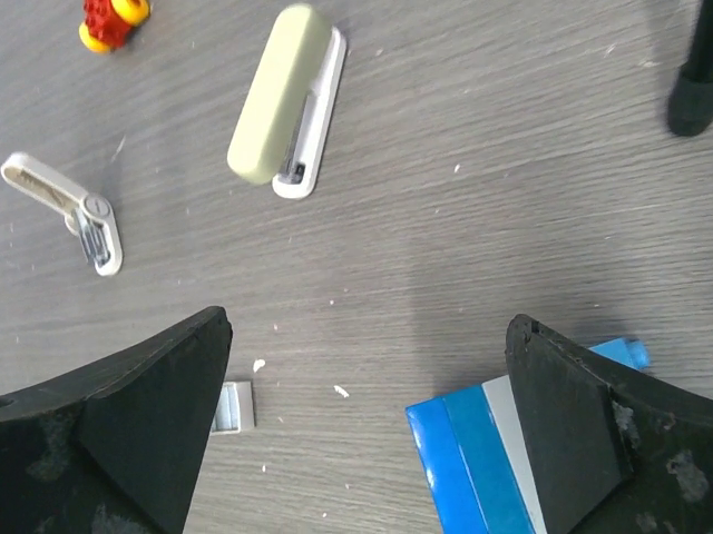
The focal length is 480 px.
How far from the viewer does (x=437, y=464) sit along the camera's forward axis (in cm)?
20.5

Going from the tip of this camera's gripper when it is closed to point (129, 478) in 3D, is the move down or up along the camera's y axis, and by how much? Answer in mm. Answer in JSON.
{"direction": "down", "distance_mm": 23}

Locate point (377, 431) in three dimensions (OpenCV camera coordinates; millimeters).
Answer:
(11, 88, 258)

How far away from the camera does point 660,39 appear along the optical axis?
20.4 cm

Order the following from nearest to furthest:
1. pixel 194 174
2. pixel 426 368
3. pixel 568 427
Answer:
1. pixel 568 427
2. pixel 426 368
3. pixel 194 174

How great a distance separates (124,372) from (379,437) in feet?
0.610

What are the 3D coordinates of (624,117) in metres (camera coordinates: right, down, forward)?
(0.119, -0.067, 0.208)

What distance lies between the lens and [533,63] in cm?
23.3

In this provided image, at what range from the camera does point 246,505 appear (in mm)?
302

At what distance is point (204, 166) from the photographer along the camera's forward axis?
0.356m

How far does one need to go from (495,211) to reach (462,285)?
0.040m

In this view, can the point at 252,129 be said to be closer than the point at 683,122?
No

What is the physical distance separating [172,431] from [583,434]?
0.088m

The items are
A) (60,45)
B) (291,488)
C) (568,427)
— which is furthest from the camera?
(60,45)

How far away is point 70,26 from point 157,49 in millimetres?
156

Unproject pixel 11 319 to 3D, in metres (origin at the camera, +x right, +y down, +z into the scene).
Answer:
(-0.342, 0.052, 0.487)

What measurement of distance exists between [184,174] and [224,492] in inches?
8.93

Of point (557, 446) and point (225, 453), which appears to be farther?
point (225, 453)

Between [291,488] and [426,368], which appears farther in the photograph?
[291,488]

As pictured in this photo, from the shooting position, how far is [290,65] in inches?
10.38

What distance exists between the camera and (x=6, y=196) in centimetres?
52.2

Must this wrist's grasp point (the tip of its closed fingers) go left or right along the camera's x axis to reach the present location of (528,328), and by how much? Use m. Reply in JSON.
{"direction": "right", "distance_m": 0.043}

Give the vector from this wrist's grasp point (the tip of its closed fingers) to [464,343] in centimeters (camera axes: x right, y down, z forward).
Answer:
(5.1, 2.0, 8.8)

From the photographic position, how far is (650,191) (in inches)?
7.86

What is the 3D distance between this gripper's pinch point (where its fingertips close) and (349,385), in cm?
13.0

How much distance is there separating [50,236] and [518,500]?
18.31 inches

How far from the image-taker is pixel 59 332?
438mm
